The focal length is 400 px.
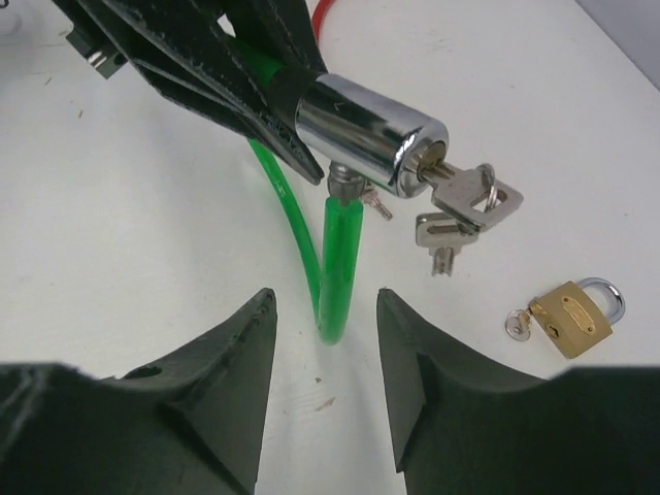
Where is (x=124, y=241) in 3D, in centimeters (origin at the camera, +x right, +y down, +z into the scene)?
(-16.0, -0.7, 30.8)

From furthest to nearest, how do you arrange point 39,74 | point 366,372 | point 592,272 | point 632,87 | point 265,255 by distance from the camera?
point 632,87 → point 39,74 → point 592,272 → point 265,255 → point 366,372

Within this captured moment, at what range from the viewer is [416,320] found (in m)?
0.110

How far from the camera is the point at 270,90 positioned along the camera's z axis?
0.415 feet

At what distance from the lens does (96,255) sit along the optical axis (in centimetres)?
30.1

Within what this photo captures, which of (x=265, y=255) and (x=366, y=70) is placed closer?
(x=265, y=255)

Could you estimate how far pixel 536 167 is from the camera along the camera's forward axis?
1.267ft

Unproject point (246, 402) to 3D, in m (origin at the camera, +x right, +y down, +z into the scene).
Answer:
(-0.021, 0.037, 0.097)

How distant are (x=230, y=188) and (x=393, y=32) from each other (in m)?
0.287

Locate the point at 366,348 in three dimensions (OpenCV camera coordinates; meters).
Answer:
(0.025, 0.070, 0.287)

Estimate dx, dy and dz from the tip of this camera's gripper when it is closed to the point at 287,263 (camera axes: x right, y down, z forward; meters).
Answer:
(-0.033, -0.007, 0.164)

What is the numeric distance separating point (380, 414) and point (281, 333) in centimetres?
8.7

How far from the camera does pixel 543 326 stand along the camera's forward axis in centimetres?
30.5

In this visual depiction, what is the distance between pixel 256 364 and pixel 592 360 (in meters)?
0.294

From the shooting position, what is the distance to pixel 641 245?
0.353m

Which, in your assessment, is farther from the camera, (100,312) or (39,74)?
(39,74)

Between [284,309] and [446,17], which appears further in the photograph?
[446,17]

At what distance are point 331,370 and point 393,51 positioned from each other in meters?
0.360

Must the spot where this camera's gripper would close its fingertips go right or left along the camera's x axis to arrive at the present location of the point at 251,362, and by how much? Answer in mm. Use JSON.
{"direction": "left", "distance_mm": 19}

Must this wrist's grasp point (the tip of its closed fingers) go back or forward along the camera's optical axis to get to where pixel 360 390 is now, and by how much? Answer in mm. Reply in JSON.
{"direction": "forward", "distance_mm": 124}

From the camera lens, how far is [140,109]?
0.373m

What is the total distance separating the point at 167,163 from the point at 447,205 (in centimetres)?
31.2

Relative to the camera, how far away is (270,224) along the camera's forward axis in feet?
1.076

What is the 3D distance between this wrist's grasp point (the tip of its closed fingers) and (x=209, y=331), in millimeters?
58

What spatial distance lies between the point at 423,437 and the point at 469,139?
1.203 ft

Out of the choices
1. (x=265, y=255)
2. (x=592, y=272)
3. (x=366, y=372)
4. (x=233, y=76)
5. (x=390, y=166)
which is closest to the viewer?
(x=390, y=166)

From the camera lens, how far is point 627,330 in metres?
0.313
